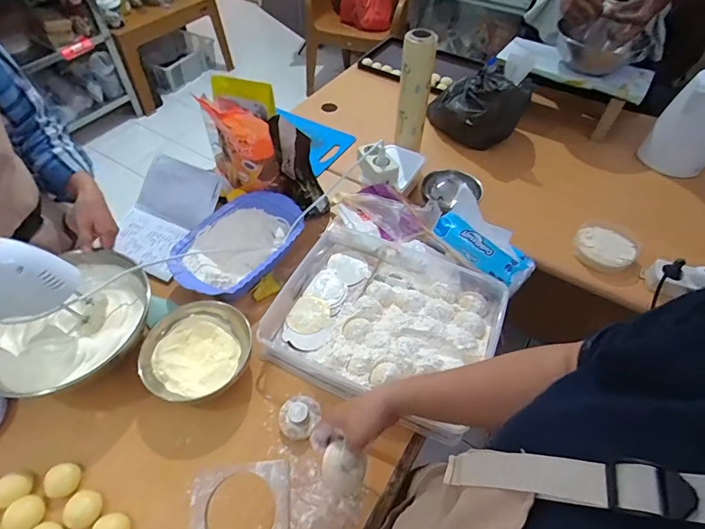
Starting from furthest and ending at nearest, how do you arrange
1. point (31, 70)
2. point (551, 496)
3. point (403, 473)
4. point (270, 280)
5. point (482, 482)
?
point (31, 70) → point (270, 280) → point (403, 473) → point (482, 482) → point (551, 496)

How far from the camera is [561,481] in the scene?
0.221 m

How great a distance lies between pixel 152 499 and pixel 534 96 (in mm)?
1304

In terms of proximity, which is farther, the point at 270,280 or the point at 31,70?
the point at 31,70

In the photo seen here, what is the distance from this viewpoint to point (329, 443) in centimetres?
52.3

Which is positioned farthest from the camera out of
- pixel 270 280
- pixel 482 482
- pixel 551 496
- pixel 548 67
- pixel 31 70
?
pixel 31 70

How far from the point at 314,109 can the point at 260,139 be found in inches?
20.16

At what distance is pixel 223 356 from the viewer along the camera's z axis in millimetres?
681

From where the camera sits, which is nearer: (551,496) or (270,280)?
(551,496)

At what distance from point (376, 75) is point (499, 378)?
1096 millimetres

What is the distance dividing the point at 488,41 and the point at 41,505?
2856 millimetres

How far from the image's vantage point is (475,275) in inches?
28.89

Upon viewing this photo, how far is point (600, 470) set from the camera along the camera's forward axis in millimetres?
211

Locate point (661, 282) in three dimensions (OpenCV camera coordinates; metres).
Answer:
(0.573, 0.033, 0.760)

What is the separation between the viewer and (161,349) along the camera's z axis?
0.666 meters

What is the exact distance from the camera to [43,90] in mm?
2032

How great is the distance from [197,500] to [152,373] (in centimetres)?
24.9

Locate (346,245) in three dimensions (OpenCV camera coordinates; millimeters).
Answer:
(-12, -38, 821)

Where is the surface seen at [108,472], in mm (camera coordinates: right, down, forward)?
(-352, 299, 591)

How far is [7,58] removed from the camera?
2.324 feet

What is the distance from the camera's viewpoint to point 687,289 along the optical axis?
2.441ft

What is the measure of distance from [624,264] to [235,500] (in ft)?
2.611

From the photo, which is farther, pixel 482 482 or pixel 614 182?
pixel 614 182
